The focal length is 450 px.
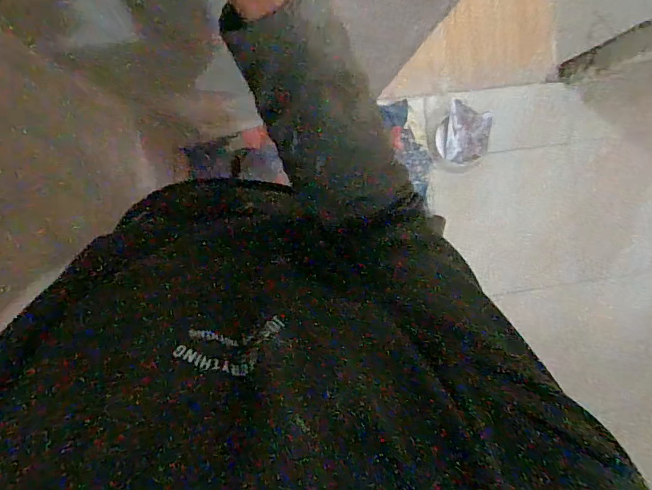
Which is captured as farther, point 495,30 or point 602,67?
point 495,30

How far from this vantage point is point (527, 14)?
1521 millimetres

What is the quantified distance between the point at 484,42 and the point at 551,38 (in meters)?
0.238

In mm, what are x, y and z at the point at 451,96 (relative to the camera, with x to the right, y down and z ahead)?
(409, -484, 1473)

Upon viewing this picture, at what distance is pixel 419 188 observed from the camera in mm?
1596

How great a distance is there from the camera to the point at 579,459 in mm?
256

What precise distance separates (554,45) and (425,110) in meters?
0.523

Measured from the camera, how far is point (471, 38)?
152.5 cm

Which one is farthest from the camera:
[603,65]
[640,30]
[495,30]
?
[495,30]

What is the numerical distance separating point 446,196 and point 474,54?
1.643ft

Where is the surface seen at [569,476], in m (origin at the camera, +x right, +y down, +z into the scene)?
(0.141, 0.135, 0.262)

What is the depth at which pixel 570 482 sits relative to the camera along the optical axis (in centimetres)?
26.1

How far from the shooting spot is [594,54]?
1393 mm

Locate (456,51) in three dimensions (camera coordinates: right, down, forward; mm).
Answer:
(443, -659, 1534)

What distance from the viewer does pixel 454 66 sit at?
5.138 feet

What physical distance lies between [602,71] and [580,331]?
847mm

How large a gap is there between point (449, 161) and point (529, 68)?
45.7 cm

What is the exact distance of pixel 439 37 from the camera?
1503 mm

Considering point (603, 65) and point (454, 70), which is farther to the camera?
point (454, 70)

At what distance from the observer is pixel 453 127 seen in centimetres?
145.9

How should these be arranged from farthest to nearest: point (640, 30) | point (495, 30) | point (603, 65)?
point (495, 30) → point (603, 65) → point (640, 30)

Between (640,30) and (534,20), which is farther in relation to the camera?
(534,20)

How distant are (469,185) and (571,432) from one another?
1.321m
